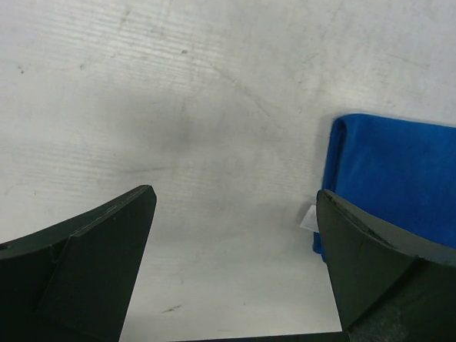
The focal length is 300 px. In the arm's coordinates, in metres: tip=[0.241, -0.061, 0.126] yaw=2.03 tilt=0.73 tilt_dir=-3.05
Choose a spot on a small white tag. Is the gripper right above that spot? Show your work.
Small white tag: pixel (310, 222)
Where the gripper would land: (199, 153)
Gap right in the image: about 0.112 m
Gap up in the image: about -0.079 m
Image right, in the arm's axes = (cos(yaw), sin(yaw)) = (cos(2.03), sin(2.03)) = (-0.443, 0.896)
Image up, in the arm's axes = (-sin(yaw), cos(yaw)) = (-0.896, -0.443)
Move = gap right * image right + gap up * image up = 0.112 * (-0.443, 0.896) + (-0.079) * (-0.896, -0.443) = (0.021, 0.135) m
Target = tip + move = (0.241, -0.061) + (0.021, 0.135) = (0.262, 0.074) m
Length of the move = sqrt(0.021^2 + 0.135^2) = 0.137 m
Lined up (within 0.02 m)? 0.137 >= 0.02, so no
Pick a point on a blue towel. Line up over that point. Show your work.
Blue towel: pixel (419, 176)
Where the gripper would land: (199, 153)
Gap right in the image: about 0.233 m
Gap up in the image: about -0.034 m
Image right, in the arm's axes = (cos(yaw), sin(yaw)) = (cos(2.03), sin(2.03)) = (-0.443, 0.896)
Image up, in the arm's axes = (-sin(yaw), cos(yaw)) = (-0.896, -0.443)
Move = gap right * image right + gap up * image up = 0.233 * (-0.443, 0.896) + (-0.034) * (-0.896, -0.443) = (-0.073, 0.224) m
Target = tip + move = (0.241, -0.061) + (-0.073, 0.224) = (0.168, 0.163) m
Length of the move = sqrt((-0.073)^2 + 0.224^2) = 0.236 m
Already lined up (within 0.02 m)? 0.236 >= 0.02, so no
